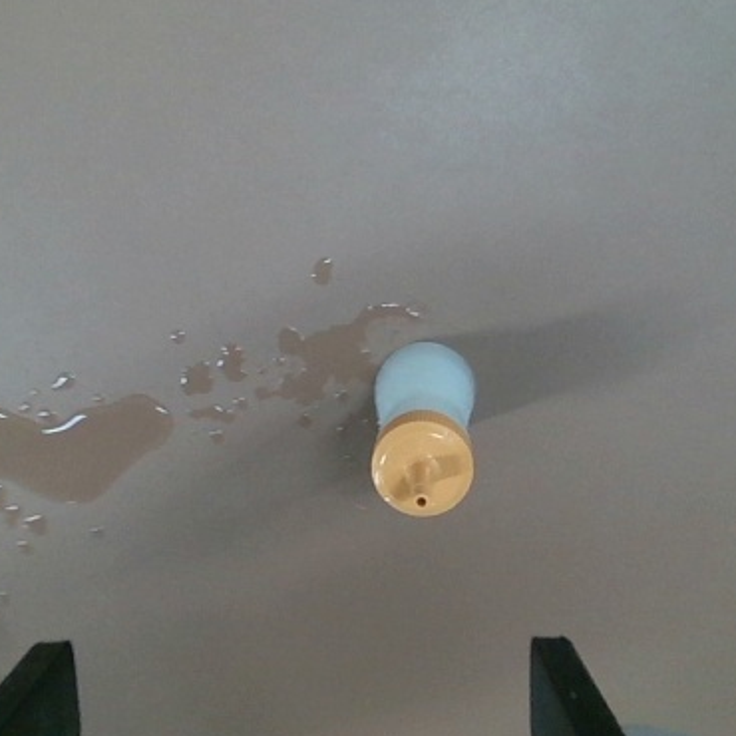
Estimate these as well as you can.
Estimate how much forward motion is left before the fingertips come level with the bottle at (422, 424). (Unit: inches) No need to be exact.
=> 9 inches
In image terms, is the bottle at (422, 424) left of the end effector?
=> No
